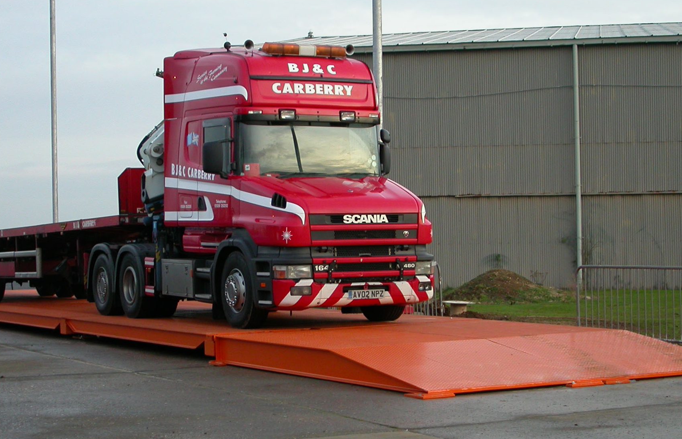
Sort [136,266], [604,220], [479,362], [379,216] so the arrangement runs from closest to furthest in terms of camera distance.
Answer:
[479,362] → [379,216] → [136,266] → [604,220]

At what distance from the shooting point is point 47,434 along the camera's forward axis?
8.21m

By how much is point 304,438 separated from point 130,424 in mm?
1632

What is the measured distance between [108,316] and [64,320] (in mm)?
751

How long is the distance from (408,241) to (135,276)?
489 centimetres

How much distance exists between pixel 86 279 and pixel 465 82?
18.6 metres

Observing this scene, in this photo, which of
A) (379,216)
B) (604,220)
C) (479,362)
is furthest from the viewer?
(604,220)

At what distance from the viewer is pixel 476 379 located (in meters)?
10.3

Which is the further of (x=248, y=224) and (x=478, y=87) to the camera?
(x=478, y=87)

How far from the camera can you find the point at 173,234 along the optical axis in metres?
15.3

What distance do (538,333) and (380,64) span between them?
791 cm

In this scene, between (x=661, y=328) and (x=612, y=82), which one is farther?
(x=612, y=82)

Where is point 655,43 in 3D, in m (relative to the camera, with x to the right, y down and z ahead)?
(9.88, -5.52, 33.01)

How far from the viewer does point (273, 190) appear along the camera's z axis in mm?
12776

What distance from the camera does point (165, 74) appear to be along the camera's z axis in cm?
1538

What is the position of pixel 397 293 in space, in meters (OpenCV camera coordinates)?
(0.71, 0.94, 13.16)

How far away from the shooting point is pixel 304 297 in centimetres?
1257

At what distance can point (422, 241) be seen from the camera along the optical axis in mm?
13370

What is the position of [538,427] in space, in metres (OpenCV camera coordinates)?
(1.58, 1.68, 8.36)

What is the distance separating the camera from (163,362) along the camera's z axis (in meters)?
13.3

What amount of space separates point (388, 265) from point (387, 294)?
14.3 inches

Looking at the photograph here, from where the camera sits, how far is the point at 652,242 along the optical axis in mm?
32805

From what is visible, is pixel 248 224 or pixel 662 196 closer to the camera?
pixel 248 224
